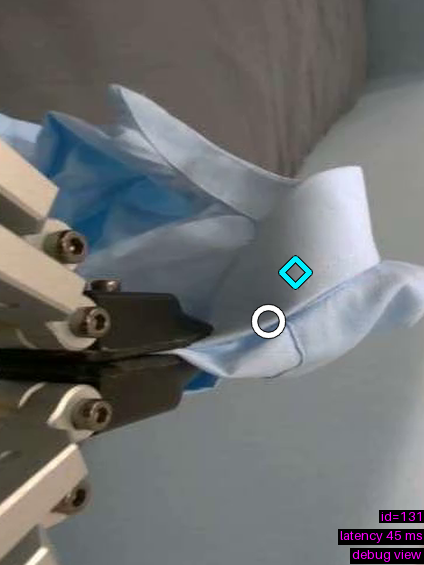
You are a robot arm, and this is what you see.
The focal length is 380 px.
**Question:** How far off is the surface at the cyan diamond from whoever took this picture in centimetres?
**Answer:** around 13.4 cm

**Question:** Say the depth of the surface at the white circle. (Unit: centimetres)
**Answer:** around 13.3 cm

